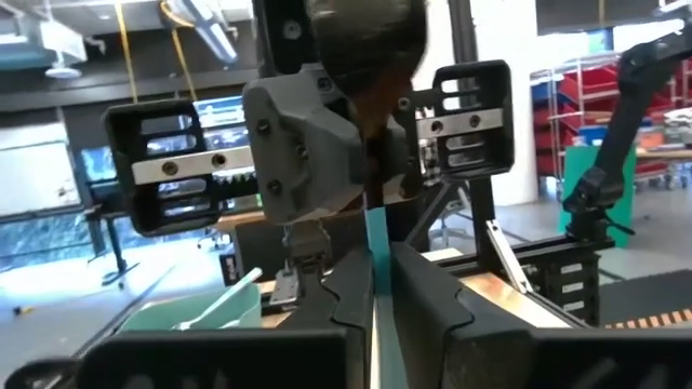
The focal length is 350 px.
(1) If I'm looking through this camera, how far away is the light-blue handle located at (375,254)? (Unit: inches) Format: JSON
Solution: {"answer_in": 3.8}
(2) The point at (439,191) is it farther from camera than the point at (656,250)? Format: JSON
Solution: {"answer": false}
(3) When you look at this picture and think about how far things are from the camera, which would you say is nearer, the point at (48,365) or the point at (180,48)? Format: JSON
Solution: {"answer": "point at (48,365)"}
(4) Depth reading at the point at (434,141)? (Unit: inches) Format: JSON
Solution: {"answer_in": 6.9}
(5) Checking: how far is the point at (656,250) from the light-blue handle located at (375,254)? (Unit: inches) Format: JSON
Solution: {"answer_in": 138.9}
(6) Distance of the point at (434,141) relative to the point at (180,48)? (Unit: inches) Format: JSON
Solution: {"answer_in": 170.4}
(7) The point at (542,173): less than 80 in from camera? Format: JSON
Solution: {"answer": false}
